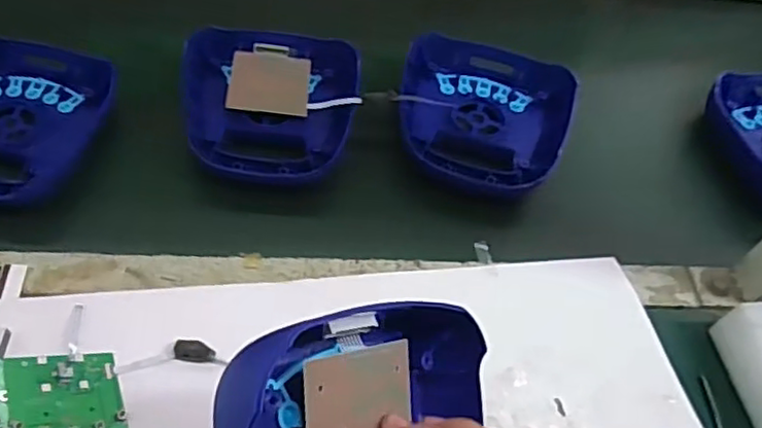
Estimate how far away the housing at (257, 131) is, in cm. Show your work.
Endpoints: (181, 102), (360, 102)
Real size: about 16.7 cm
Size in pixels = 360 - 181 = 179 px
Focal length: about 670 px
Depth = focal length * real size / size in pixels = 670 * 16.7 / 179 = 62.5 cm
